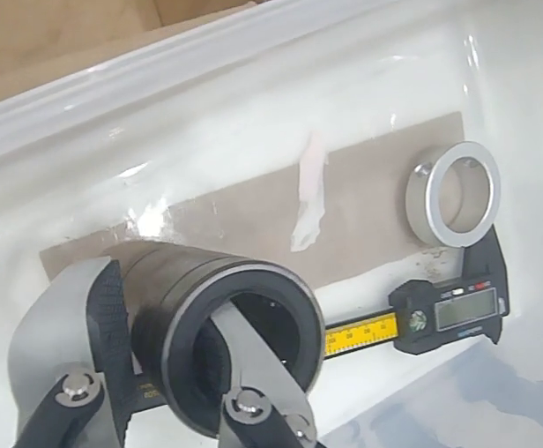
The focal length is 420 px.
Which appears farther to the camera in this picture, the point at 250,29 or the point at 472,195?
the point at 472,195

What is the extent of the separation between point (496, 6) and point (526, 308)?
16.9 cm

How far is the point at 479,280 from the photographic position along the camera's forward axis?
0.785 feet

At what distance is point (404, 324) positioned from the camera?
221 millimetres

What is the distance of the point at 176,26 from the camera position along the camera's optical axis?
0.523ft

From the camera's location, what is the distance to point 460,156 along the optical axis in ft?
0.740

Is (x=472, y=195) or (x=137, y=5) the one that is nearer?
(x=137, y=5)

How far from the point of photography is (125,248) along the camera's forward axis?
0.526 feet

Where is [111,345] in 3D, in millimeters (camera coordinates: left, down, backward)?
(41, 31, -103)

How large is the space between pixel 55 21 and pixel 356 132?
0.137 metres

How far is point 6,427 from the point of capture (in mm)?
142

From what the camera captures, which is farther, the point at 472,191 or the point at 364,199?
the point at 472,191

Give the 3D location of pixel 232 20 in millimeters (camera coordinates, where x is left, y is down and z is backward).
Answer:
(7, -38, -85)

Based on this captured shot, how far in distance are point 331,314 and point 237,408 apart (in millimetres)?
135

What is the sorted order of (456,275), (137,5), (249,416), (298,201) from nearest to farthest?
(249,416) < (137,5) < (298,201) < (456,275)

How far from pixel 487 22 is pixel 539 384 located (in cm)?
18.7

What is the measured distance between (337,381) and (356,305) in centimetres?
4.1

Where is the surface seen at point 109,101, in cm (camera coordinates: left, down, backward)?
(2.9, -2.2, -7.6)

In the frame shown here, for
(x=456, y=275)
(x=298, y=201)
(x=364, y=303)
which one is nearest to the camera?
(x=298, y=201)

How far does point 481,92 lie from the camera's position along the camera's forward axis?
0.255m

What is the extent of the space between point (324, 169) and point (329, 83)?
0.122 feet

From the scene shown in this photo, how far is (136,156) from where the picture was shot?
16.6 centimetres

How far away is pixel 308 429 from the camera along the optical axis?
0.287 ft
